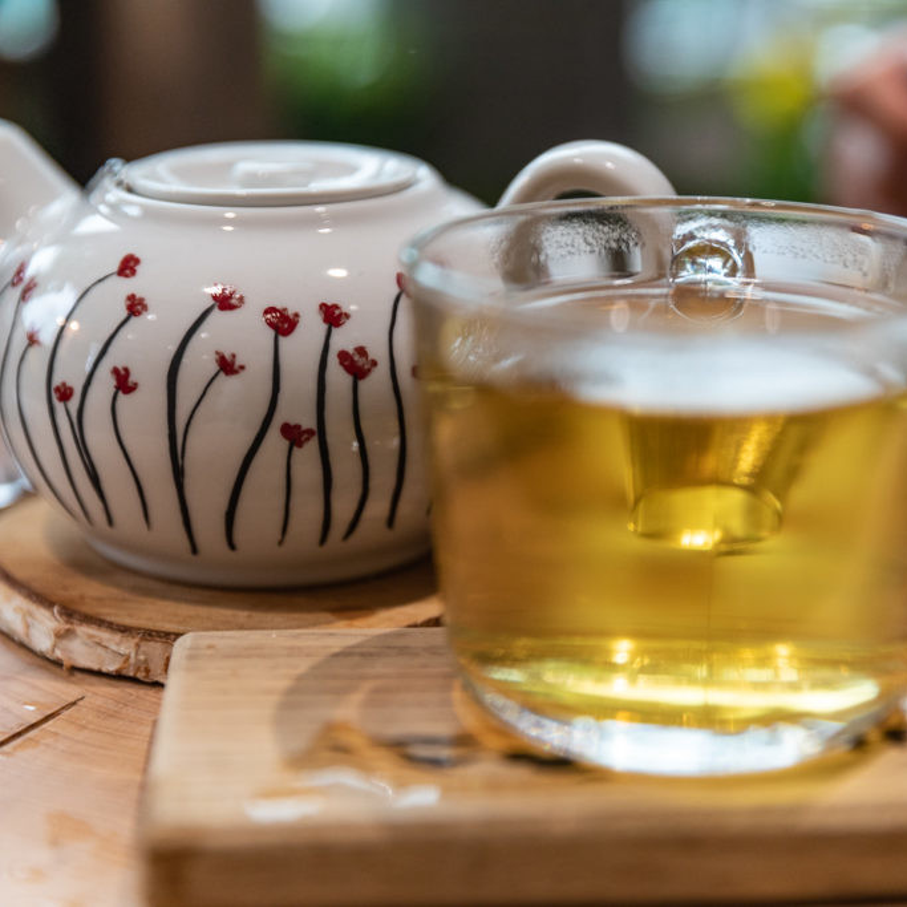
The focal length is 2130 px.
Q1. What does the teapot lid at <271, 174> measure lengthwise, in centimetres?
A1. 7.2 cm

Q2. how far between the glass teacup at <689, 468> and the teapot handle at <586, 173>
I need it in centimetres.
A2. 10.9 cm

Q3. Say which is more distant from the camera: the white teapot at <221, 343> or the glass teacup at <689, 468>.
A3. the white teapot

